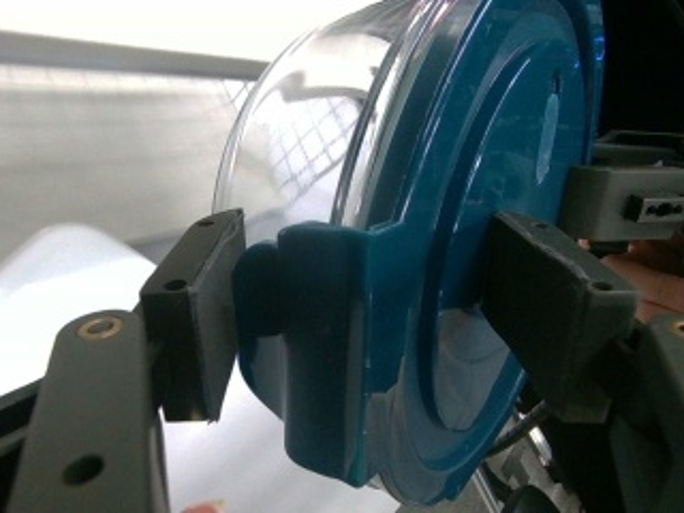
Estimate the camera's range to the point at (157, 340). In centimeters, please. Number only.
7.7
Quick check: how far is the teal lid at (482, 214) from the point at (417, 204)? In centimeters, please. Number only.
2.5
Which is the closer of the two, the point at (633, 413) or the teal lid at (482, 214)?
point at (633, 413)
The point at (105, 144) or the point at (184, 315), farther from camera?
point at (105, 144)
